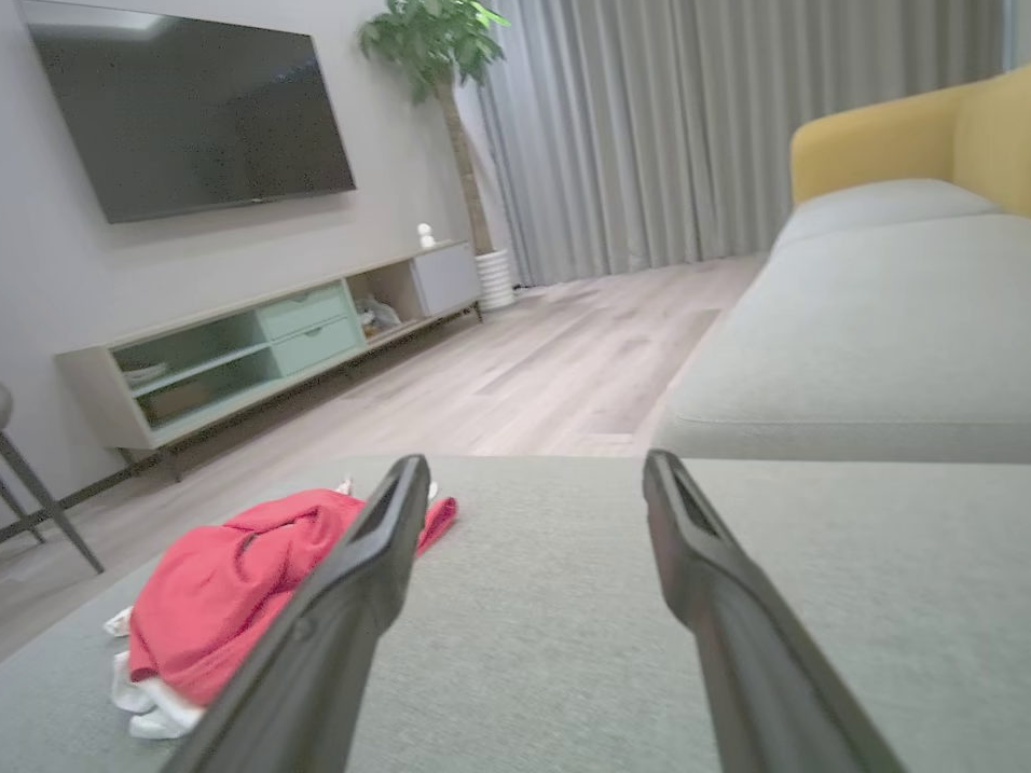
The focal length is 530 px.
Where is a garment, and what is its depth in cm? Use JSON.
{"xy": [238, 602], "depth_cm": 31.5}
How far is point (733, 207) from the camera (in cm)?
323.7
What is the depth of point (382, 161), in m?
2.96
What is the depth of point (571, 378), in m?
1.86
